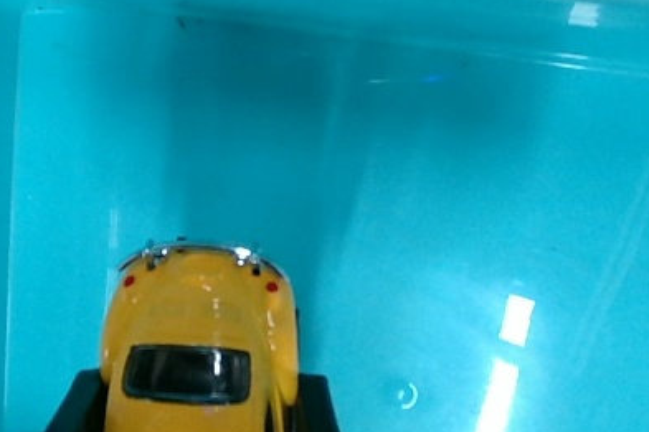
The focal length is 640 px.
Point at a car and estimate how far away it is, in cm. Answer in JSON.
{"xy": [198, 338], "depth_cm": 13.8}
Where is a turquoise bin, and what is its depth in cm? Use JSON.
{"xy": [499, 165], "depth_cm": 18.5}
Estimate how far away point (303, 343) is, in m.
0.21
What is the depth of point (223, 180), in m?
0.21
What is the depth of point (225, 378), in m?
0.13
